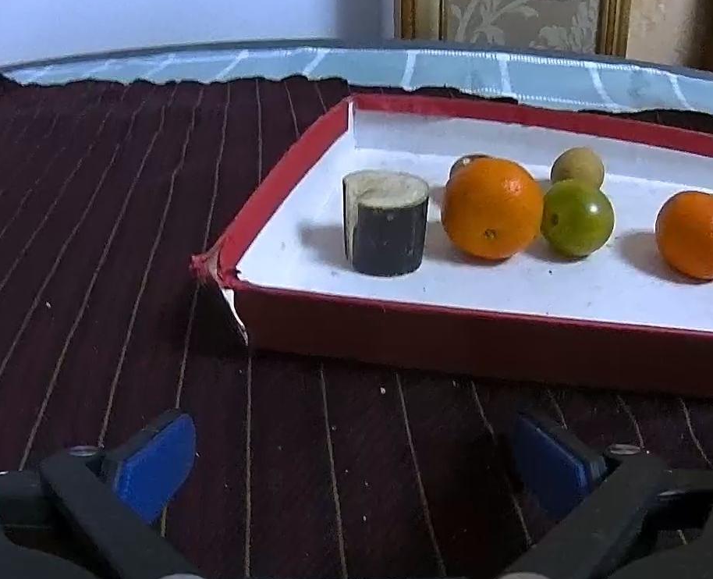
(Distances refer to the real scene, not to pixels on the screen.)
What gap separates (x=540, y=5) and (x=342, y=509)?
0.898 meters

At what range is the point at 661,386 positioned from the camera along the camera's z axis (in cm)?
17.4

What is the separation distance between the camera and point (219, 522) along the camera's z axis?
14.8cm

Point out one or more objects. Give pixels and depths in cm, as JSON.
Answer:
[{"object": "red tray", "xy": [594, 356], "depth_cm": 17.0}, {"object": "dark striped cloth", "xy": [9, 243], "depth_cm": 27.2}]

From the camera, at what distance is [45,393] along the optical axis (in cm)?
18.4

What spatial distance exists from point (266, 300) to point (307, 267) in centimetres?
6.3

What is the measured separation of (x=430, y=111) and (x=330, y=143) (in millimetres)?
65

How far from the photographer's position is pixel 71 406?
18.1 cm

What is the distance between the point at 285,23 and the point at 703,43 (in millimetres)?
806

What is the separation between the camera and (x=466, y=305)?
222mm

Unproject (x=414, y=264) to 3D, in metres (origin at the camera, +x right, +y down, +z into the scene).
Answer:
(0.024, -0.010, 0.238)

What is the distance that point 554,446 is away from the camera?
0.112 m

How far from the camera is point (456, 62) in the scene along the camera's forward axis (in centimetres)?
53.0

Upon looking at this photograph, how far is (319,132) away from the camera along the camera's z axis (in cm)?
28.8

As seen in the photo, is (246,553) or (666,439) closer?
(246,553)

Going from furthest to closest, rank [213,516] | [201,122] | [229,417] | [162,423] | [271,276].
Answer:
[201,122], [271,276], [229,417], [213,516], [162,423]

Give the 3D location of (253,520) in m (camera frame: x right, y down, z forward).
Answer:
(-0.028, 0.063, 0.149)

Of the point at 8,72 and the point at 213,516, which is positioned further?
the point at 8,72
